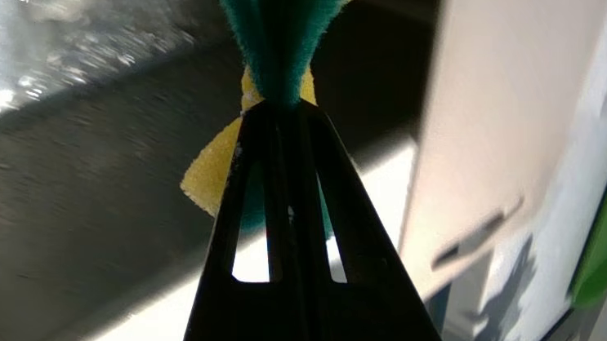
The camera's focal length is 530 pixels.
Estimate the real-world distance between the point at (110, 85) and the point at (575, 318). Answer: About 91 cm apart.
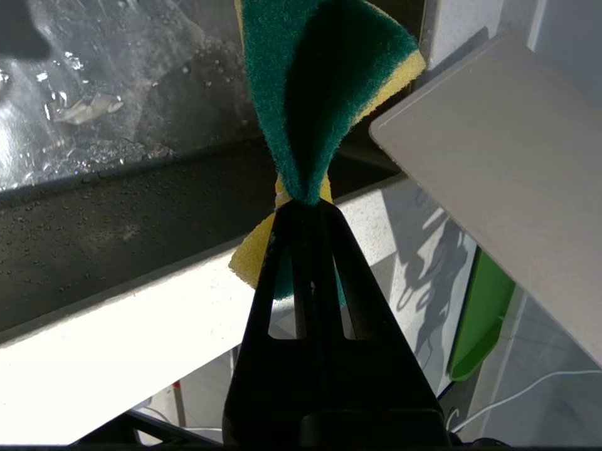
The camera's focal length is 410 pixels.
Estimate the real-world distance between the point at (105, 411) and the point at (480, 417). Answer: About 121 cm apart.
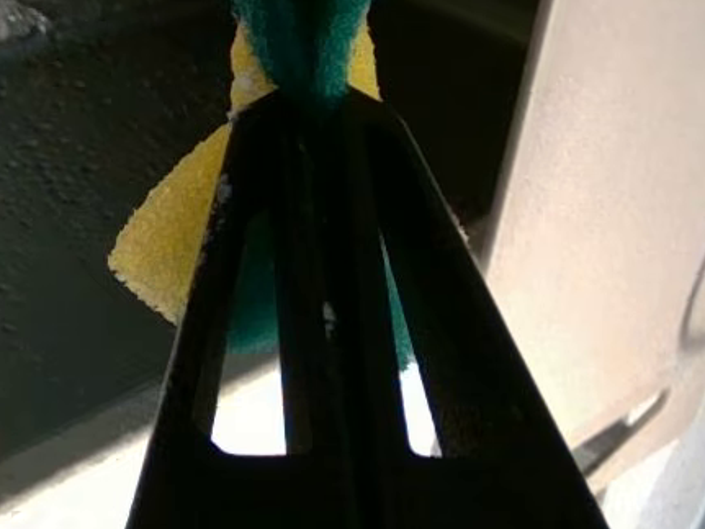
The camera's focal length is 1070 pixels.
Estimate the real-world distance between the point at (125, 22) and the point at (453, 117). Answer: About 15 cm apart.
